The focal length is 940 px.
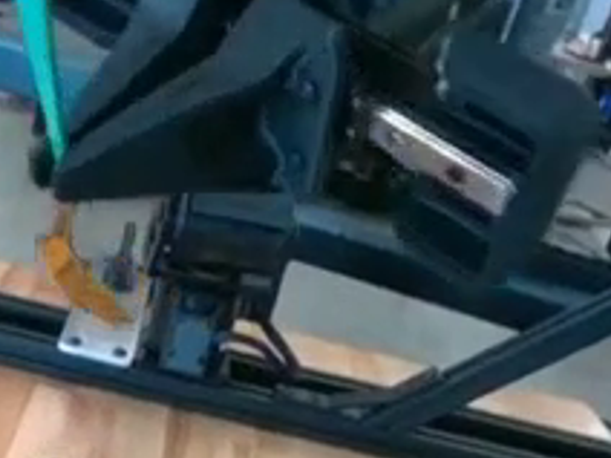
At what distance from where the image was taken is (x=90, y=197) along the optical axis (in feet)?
0.783

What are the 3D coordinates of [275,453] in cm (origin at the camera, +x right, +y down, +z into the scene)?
(-2.0, 14.3, 58.9)

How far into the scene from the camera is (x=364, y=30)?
0.268m

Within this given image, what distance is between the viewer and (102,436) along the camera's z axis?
54.3 centimetres

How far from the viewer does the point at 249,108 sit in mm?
258

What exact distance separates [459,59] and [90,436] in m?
0.379

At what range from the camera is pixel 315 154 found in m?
0.261

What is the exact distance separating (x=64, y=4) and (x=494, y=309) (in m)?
0.657

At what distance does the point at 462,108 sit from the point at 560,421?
0.571m

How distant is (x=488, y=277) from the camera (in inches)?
10.19

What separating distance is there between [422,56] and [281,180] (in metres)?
0.050

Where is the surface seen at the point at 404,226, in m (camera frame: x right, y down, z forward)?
(0.027, 0.000, 0.274)

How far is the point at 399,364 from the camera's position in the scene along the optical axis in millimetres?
763

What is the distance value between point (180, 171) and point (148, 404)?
1.220ft

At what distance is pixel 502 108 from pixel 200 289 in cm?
38.1

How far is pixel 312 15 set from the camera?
245mm

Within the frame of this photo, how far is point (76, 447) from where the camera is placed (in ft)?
1.720

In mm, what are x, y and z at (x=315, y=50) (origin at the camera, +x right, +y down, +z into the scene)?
(1, -44, 246)
